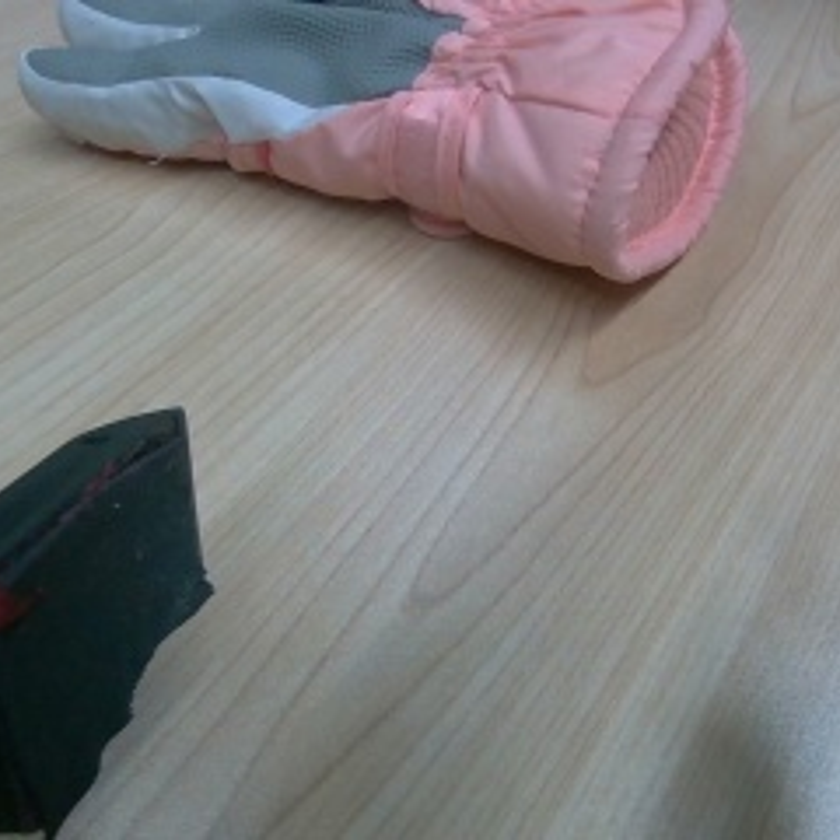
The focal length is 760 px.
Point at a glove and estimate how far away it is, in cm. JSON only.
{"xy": [530, 113], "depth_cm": 15.9}
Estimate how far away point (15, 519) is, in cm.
6.5
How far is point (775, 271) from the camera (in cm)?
18.1
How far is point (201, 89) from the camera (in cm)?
19.3
